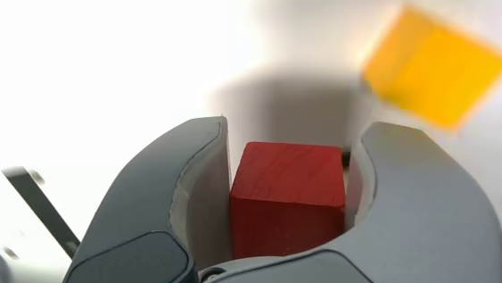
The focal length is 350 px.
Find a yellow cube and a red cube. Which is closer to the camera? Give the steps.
Yellow cube: at (428, 69), depth ≈ 15.1 cm
Red cube: at (299, 220), depth ≈ 11.6 cm
Compare the depths: 11.6 < 15.1
Closer: red cube
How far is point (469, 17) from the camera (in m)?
0.17
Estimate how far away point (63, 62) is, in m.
0.20
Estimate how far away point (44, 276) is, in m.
0.32
